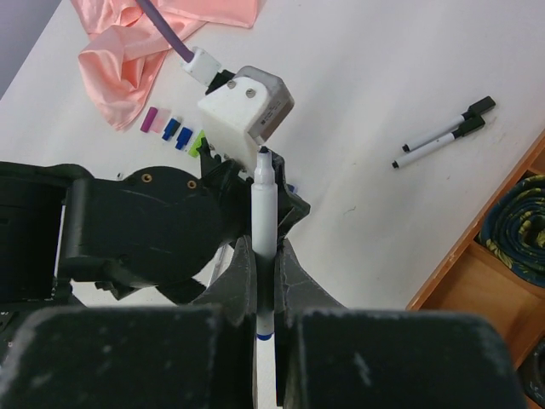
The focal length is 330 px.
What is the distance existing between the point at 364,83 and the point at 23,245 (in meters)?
0.395

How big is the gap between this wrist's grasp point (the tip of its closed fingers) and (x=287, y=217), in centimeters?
17.6

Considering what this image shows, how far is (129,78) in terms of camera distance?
0.540 metres

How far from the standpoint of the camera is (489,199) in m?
0.341

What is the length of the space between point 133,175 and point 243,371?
0.117m

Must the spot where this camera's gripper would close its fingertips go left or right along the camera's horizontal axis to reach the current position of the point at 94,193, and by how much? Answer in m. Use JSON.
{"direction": "left", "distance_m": 0.073}

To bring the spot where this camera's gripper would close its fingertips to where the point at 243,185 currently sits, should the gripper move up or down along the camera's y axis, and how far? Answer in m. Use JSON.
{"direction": "up", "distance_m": 0.032}

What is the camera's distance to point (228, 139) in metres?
0.223

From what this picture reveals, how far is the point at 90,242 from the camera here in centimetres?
13.4

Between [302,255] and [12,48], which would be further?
[12,48]

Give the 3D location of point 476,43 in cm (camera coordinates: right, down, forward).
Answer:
(24.1, -19.1, 38.8)

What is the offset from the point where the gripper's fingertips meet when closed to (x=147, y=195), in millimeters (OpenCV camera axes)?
(-55, -21, 2)

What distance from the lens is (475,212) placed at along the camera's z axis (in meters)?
0.350

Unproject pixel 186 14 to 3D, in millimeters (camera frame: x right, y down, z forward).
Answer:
(-142, -314, 540)

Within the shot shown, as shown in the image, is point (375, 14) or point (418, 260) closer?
point (418, 260)

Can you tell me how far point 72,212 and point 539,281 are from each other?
13.08 inches

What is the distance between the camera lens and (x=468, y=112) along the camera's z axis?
368 mm

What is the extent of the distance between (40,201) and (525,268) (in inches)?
14.12

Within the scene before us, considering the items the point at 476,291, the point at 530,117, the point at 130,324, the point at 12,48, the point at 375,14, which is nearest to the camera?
the point at 130,324

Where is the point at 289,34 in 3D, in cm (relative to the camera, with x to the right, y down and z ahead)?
(2.4, -24.8, 47.9)

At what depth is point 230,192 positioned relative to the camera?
9.66 inches

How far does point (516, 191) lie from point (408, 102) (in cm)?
16.3

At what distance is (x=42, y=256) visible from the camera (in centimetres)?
18.3

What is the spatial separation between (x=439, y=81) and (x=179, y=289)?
0.375 metres

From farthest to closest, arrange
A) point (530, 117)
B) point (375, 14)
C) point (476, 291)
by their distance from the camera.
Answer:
point (375, 14)
point (530, 117)
point (476, 291)

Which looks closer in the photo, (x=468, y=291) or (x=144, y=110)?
(x=468, y=291)

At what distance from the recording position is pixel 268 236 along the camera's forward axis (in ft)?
0.381
